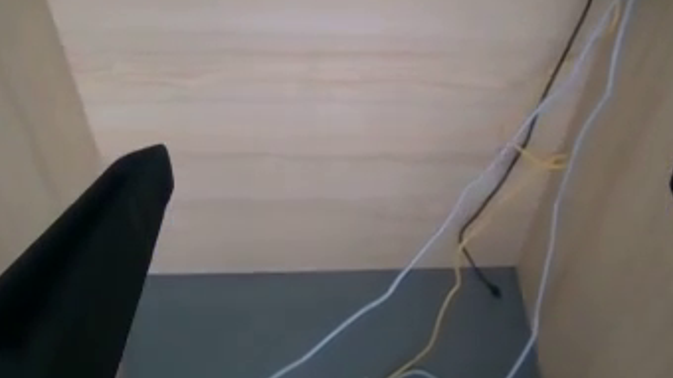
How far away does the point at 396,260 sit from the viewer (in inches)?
50.70

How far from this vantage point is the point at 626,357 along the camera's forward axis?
0.870 metres

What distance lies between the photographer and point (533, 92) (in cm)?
98.9

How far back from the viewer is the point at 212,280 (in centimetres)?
129.4

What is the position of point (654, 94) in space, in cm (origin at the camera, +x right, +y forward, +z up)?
(39.1, 78.9, 11.6)

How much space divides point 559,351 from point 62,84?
0.869m

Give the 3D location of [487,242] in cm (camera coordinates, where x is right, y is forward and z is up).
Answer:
(29.3, 125.0, -10.2)

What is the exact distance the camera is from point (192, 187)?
1124mm

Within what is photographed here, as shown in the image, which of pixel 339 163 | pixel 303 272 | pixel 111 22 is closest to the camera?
pixel 111 22

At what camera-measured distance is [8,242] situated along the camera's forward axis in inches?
29.99

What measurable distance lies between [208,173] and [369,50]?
1.138 feet

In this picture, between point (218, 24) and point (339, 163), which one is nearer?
point (218, 24)

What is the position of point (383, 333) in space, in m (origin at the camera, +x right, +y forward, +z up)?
(0.091, 1.223, -0.266)

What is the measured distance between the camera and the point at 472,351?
3.938 ft

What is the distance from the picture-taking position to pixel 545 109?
39.34 inches

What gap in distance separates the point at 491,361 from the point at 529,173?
0.351 meters

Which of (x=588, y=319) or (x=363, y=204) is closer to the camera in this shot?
(x=588, y=319)

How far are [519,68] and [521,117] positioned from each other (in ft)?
0.322

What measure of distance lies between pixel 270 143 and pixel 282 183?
8.9 cm

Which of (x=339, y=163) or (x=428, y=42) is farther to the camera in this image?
(x=339, y=163)

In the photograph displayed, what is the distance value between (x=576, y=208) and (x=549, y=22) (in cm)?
29.6

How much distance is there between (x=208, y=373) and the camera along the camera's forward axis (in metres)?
1.181

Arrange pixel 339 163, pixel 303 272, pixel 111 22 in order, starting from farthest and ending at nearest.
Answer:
1. pixel 303 272
2. pixel 339 163
3. pixel 111 22
